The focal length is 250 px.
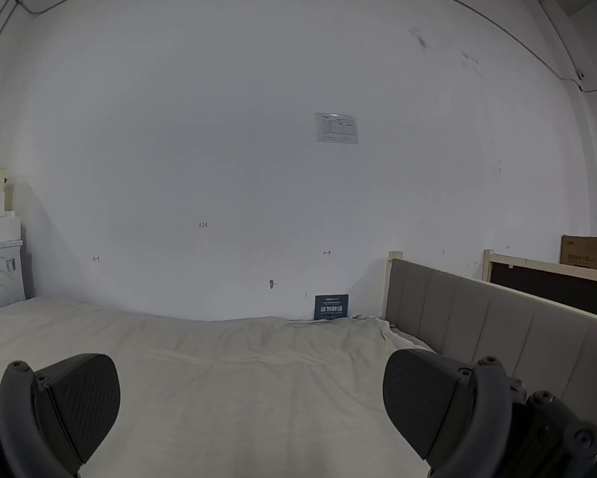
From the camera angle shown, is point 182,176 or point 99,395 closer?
point 99,395

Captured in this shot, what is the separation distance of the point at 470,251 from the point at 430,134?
2.498 ft

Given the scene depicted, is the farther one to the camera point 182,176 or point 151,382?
point 182,176

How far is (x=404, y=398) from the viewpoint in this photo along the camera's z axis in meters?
0.076

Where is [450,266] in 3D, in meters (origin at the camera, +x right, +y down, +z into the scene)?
(0.951, 0.171, 1.354)

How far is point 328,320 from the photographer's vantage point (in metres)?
1.164

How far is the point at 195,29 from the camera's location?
102.4 centimetres

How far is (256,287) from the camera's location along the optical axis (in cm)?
117.1

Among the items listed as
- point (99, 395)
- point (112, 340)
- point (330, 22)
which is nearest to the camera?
point (99, 395)

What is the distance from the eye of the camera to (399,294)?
104.9 centimetres

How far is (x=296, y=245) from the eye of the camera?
119.3 centimetres

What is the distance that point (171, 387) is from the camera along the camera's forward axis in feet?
1.763

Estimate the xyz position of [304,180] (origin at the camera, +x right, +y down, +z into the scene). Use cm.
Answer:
(3.2, -28.6, 118.1)

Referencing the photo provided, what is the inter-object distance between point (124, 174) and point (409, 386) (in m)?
1.392

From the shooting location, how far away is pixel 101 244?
102.5cm

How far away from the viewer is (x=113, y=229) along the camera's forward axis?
1.034 metres

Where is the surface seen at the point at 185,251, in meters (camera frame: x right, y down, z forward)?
(-0.546, 0.062, 1.106)

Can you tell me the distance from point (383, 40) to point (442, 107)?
56.3cm

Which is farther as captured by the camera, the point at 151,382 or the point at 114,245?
the point at 114,245

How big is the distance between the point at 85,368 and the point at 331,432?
57.7cm

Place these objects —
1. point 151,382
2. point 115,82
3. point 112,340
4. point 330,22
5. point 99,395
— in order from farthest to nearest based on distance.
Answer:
point 330,22 > point 115,82 > point 112,340 > point 151,382 > point 99,395

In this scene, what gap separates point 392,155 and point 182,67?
1.257 metres

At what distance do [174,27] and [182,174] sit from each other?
1009mm
